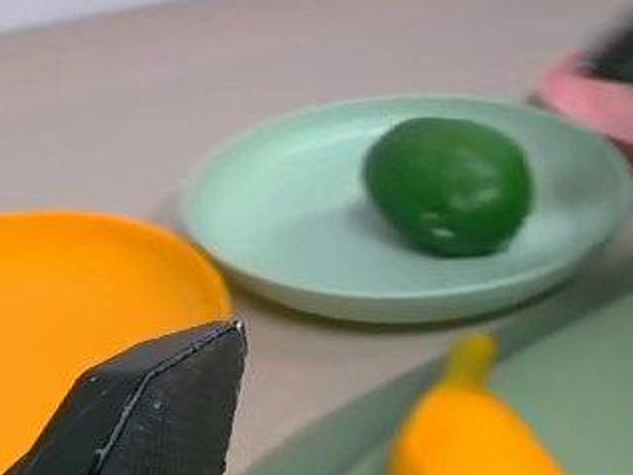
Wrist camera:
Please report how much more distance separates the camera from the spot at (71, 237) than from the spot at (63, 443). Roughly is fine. 27 centimetres.
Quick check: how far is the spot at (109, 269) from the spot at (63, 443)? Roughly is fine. 27 centimetres.
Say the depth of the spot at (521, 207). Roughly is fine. 31 centimetres.
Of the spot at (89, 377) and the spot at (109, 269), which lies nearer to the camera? The spot at (89, 377).
